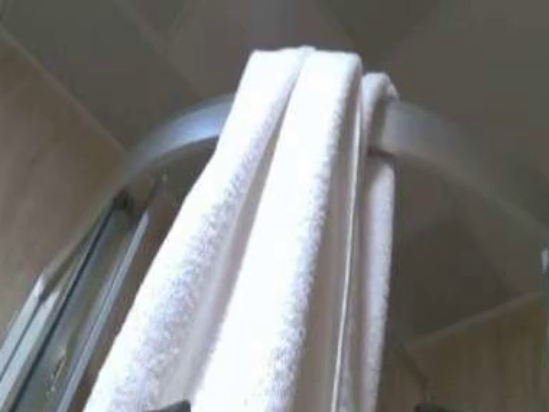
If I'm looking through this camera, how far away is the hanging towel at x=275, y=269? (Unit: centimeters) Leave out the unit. 33.0
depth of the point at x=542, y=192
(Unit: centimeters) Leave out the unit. 54.7
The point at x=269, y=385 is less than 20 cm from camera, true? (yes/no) no
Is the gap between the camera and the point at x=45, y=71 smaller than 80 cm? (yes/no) no
